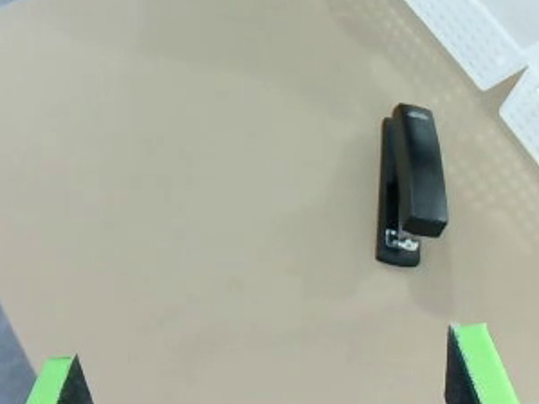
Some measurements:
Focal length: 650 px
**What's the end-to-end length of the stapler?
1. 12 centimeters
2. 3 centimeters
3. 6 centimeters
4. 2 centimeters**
1

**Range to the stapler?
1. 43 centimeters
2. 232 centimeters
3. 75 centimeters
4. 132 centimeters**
1

